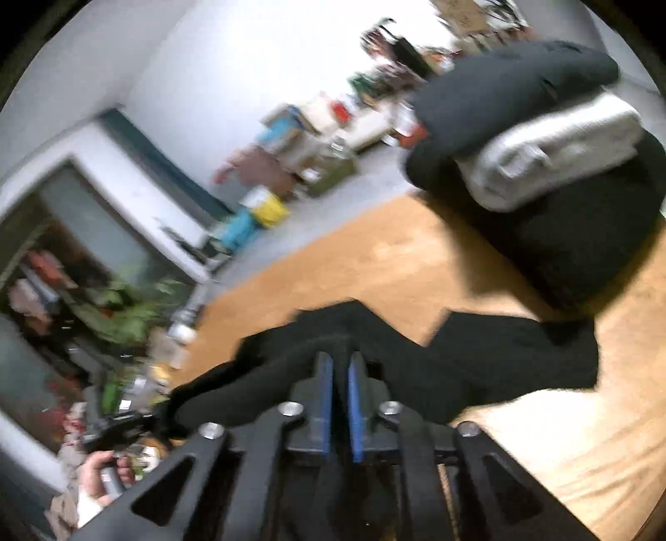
The distance from the camera to the surface at (479,291) minus the distance to the surface at (525,418) comes out to 102 mm.
As for the surface at (505,421) and the surface at (482,351), the farther away is the surface at (482,351).
The direct distance between the surface at (525,418) and the surface at (482,351) works out to 80 mm.
